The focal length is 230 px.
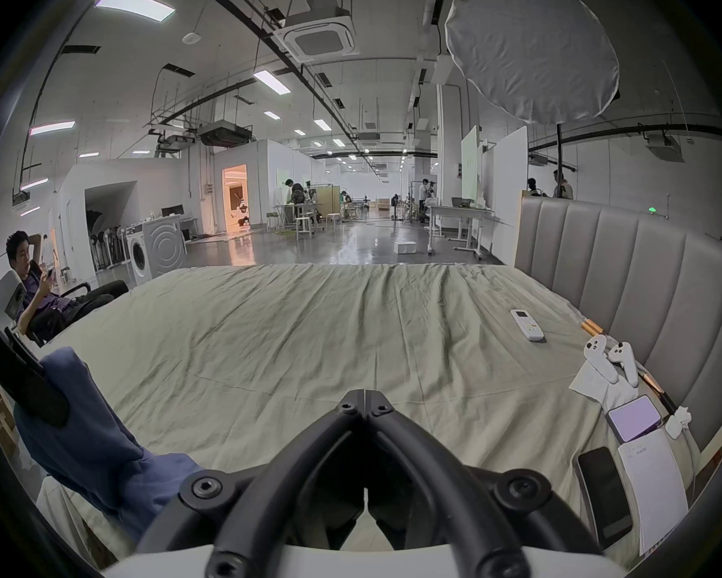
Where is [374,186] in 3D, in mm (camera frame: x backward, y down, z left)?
(-6766, -3205, -412)

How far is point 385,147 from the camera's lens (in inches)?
266.90

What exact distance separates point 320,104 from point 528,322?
7.923m

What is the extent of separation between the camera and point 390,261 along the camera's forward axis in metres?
2.980

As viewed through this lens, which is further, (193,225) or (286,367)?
(193,225)

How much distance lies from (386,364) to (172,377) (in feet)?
1.392

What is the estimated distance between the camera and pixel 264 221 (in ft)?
22.094

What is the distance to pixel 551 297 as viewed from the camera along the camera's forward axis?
603mm

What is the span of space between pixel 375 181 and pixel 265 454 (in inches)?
292.88

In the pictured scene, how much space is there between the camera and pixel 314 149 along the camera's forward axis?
22.662ft

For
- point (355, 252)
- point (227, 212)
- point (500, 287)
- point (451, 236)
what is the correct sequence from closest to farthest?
1. point (500, 287)
2. point (355, 252)
3. point (451, 236)
4. point (227, 212)

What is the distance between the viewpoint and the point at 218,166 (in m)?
6.157

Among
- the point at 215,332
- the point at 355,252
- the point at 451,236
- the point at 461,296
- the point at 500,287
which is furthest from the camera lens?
the point at 451,236

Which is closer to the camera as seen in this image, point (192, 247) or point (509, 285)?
point (509, 285)

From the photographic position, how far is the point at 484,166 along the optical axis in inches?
128.85

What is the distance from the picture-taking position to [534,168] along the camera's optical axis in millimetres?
6462

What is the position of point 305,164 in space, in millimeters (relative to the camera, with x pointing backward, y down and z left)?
(-6857, -4160, 1863)

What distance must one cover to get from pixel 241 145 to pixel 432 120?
20.084ft

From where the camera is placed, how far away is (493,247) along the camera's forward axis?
3.041m

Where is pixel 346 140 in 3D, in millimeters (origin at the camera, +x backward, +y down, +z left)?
(-6721, -4973, 508)

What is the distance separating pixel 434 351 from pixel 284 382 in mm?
286

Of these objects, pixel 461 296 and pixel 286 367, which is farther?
pixel 461 296

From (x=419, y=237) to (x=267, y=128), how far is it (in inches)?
250.96
